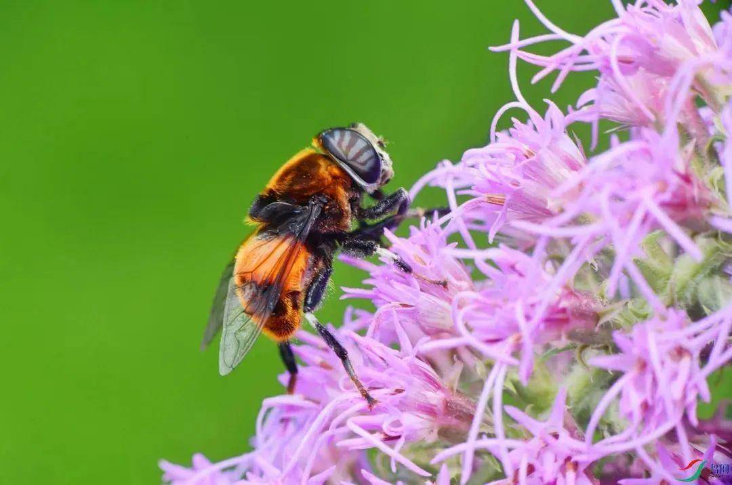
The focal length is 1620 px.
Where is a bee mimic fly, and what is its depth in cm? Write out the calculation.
Position in the image: (305, 246)
Edge pixels: (226, 373), (373, 134)
Size in the image = sqrt((373 - 226)^2 + (373 - 134)^2) = 281 px
Real size: about 1.5 cm
Distance from the camera = focal length * real size / size in the image = 1620 * 1.5 / 281 = 8.6 cm
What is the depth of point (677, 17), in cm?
6.8
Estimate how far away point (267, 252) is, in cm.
8.2
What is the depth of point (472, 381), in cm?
7.2
